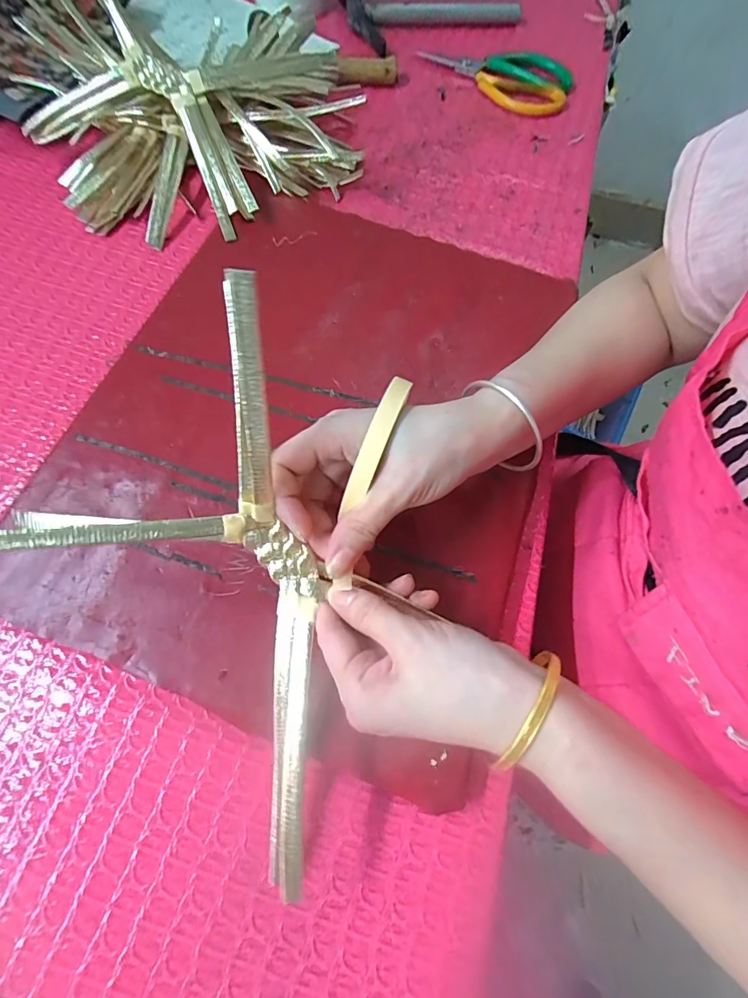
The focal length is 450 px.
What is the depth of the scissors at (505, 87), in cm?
50.6
